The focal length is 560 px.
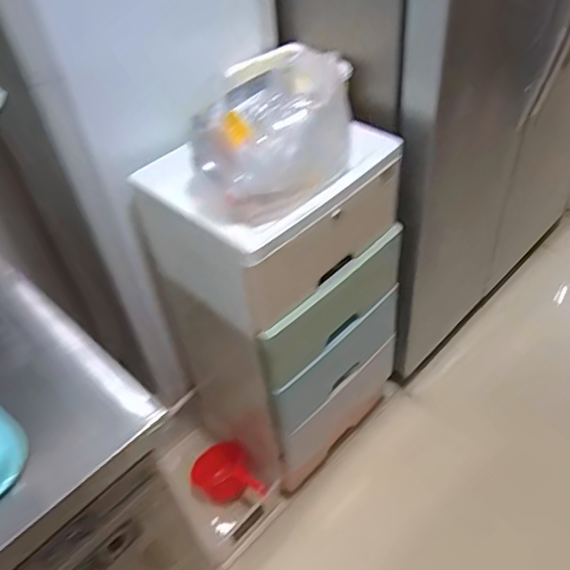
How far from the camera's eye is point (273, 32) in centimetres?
112.5

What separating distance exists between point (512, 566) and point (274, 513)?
0.571 m

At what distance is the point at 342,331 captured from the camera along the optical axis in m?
1.140

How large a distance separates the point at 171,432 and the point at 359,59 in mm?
1035

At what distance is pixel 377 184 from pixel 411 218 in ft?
0.510

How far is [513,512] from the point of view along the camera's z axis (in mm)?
1061

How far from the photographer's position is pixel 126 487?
695 millimetres

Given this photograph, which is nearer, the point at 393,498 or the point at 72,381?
the point at 72,381

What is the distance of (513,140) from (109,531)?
3.817ft

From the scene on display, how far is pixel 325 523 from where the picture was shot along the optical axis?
4.502 ft

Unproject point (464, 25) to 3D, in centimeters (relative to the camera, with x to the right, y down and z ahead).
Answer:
(29.8, -43.0, 92.8)

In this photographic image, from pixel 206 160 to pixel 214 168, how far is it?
1.7 cm

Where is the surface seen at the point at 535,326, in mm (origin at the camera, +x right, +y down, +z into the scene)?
(830, 138, 1851)

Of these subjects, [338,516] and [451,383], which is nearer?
[338,516]

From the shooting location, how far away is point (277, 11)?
1.099 metres

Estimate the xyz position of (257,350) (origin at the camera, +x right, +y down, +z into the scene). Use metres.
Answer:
(-0.049, 0.114, 0.977)

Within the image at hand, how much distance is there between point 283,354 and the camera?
3.305ft

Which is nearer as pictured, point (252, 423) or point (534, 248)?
point (252, 423)

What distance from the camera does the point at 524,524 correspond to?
104.3cm

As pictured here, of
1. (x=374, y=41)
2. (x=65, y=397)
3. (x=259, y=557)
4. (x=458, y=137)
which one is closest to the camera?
(x=65, y=397)

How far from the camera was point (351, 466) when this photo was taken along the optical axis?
1461 millimetres

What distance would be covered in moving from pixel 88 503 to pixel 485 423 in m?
1.274

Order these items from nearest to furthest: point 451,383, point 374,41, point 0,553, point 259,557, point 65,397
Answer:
point 0,553
point 65,397
point 374,41
point 259,557
point 451,383
